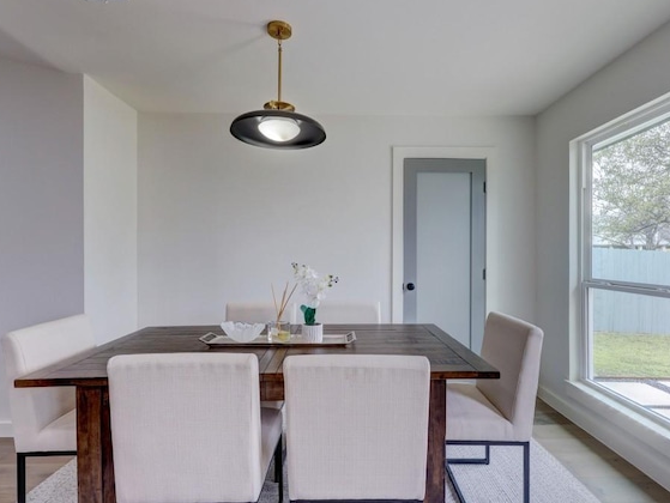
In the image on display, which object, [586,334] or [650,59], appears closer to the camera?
[650,59]

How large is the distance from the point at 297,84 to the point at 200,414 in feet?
7.67

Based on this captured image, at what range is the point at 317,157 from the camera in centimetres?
349

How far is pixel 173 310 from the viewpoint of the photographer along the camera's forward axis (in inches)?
137

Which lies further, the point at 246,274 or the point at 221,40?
the point at 246,274

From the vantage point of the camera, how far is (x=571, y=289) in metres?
2.98

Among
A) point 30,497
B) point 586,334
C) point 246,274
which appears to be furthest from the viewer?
point 246,274

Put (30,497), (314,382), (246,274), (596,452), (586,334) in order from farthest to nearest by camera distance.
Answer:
(246,274) > (586,334) > (596,452) > (30,497) > (314,382)

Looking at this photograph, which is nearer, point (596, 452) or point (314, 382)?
point (314, 382)

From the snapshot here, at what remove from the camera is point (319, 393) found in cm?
133

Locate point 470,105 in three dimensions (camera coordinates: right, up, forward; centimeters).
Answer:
(112, 120, 325)

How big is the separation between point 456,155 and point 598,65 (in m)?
1.20

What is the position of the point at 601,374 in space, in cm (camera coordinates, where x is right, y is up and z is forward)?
(191, -88, 279)

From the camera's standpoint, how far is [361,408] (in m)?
1.34

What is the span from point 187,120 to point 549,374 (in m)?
3.77

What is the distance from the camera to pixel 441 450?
1.51m

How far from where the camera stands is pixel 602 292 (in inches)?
108

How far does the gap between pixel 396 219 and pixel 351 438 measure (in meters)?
2.37

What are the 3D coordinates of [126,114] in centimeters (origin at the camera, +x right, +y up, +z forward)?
(-171, 113, 332)

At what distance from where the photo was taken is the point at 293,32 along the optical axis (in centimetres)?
221

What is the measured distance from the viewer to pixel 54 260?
8.96ft

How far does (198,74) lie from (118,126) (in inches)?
36.5

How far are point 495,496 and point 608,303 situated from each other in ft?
5.15
